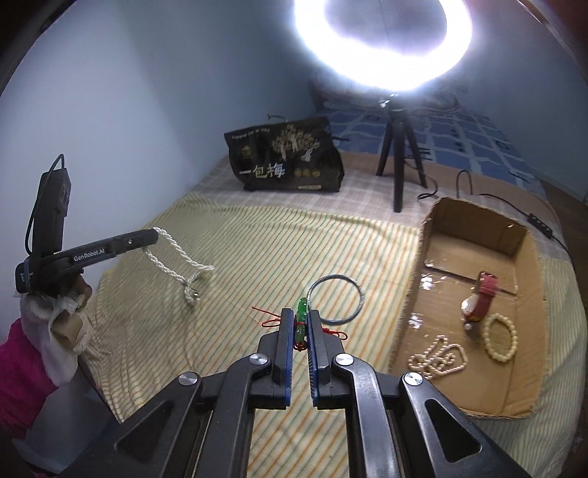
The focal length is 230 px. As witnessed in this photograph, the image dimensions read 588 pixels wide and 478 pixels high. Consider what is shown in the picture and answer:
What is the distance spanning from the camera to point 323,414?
0.186 m

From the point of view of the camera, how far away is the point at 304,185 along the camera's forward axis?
0.441 m

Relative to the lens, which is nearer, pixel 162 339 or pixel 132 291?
pixel 162 339

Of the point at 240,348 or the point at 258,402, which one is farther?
the point at 240,348

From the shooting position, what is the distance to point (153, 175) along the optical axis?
0.484m

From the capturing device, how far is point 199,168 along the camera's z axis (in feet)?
1.991

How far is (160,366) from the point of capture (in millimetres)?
255

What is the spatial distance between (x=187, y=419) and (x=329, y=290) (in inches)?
9.76

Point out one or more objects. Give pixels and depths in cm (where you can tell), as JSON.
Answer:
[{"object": "dark bangle", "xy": [359, 289]}, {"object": "cardboard box", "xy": [423, 254]}, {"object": "red cord", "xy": [266, 322]}, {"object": "pearl bracelet", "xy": [513, 340]}, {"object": "green pendant", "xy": [301, 320], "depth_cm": 12.1}, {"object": "pearl chain", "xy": [439, 359]}]

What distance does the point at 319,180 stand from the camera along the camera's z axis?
0.421m

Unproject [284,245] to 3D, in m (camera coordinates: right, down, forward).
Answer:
(-0.018, -0.016, 0.357)

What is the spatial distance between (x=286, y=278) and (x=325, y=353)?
0.752 feet

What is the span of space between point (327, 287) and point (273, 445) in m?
0.203

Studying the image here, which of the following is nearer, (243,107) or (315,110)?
(243,107)

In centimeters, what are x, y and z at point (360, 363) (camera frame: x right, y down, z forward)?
(2.5, 4.1, 7.7)

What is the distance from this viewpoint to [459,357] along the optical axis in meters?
0.176

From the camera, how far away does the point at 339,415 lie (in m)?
0.181

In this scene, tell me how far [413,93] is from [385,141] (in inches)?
29.20
